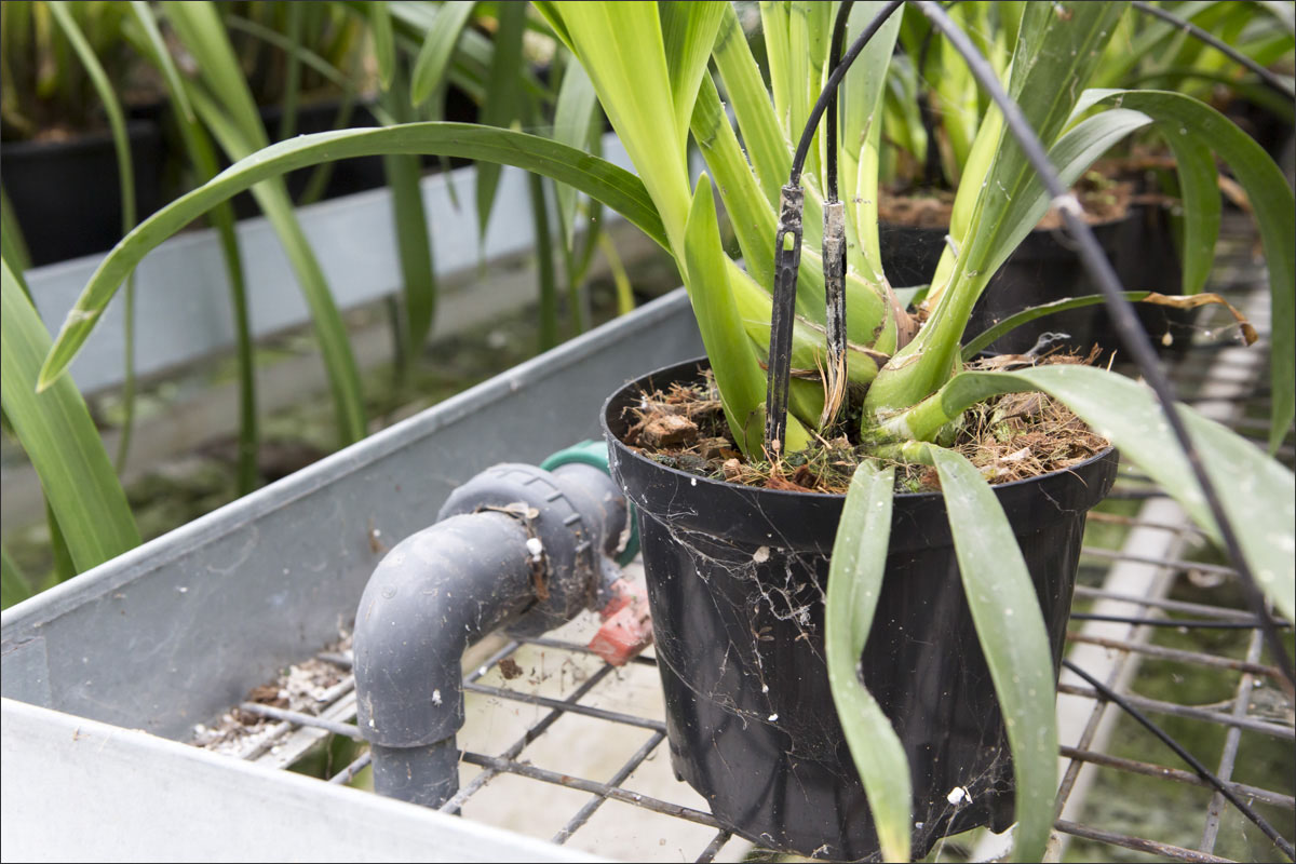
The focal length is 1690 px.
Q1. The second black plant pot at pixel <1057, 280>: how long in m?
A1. About 0.188 meters

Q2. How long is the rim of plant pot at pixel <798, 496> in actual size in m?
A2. About 0.183 meters

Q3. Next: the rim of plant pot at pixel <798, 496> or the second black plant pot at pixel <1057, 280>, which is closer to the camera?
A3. The rim of plant pot

